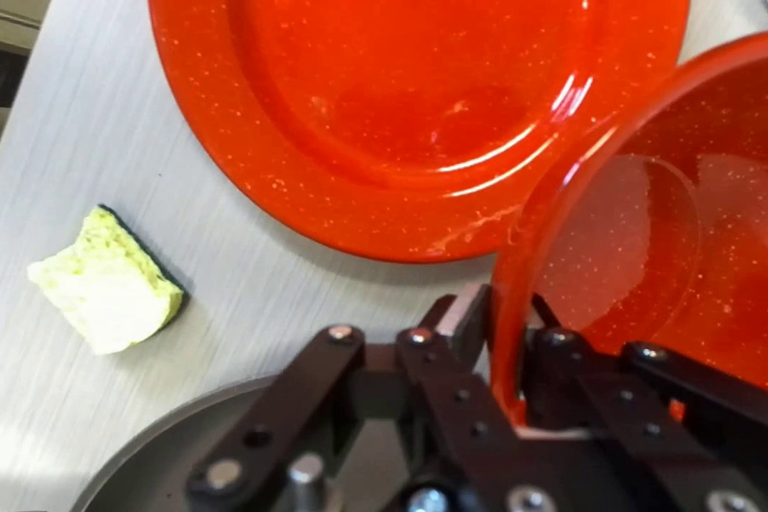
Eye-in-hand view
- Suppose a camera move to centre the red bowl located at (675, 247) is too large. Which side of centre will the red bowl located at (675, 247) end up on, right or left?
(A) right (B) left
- B
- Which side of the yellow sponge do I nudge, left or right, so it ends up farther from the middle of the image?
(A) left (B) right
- B
